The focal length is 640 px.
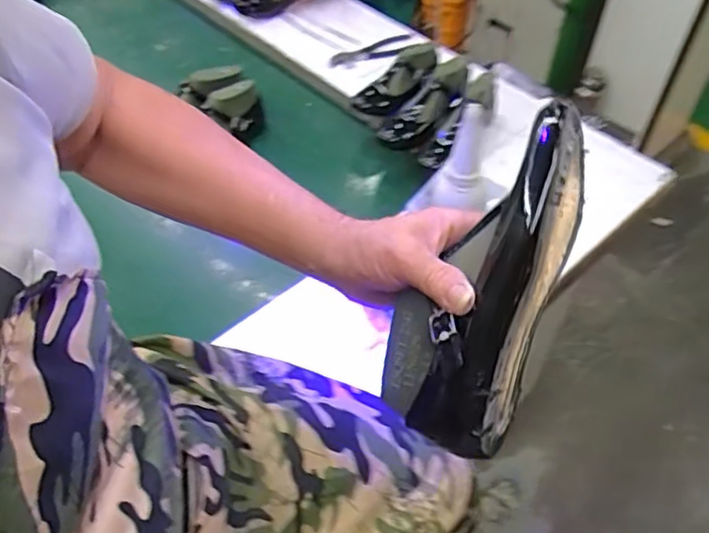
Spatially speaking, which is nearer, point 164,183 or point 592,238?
point 164,183

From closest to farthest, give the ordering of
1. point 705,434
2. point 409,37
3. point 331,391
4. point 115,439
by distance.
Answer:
point 115,439
point 331,391
point 409,37
point 705,434

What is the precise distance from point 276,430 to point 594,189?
2.320 feet

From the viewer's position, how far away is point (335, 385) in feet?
2.297

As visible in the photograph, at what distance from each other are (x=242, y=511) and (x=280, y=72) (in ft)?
3.306

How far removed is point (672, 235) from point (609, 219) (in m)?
1.162

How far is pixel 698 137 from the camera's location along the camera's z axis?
2.253m

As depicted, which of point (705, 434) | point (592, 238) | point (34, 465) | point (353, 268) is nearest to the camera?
point (34, 465)

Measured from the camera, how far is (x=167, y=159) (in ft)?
1.590

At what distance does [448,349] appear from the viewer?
41.9cm

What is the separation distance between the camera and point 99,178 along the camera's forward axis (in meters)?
0.507

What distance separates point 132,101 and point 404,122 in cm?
65.5

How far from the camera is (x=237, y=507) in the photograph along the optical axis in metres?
0.553

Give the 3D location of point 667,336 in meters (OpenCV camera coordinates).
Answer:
(0.869, 0.195, 1.778)

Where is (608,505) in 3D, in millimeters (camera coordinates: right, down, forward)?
(594, 559, 1497)

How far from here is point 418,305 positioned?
0.450 meters

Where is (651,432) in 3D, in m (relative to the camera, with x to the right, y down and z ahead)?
(0.739, 0.414, 1.598)

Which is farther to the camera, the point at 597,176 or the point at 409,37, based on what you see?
the point at 409,37

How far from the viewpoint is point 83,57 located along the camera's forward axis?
0.419m

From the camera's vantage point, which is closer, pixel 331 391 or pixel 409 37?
pixel 331 391

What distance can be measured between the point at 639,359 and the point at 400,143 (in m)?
1.048

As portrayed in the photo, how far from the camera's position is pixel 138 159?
0.490 m

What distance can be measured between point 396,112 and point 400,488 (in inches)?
26.58
